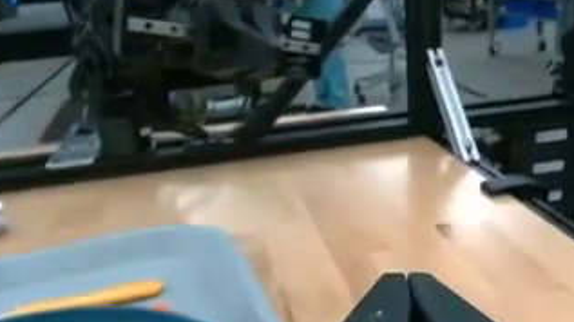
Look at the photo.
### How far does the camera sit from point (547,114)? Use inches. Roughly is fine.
29 in

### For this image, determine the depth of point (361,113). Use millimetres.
794 mm

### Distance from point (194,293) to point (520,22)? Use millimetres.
4821 mm

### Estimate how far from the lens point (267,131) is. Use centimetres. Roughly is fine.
72 cm

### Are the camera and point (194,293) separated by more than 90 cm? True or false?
false

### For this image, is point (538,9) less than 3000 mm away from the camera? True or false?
false

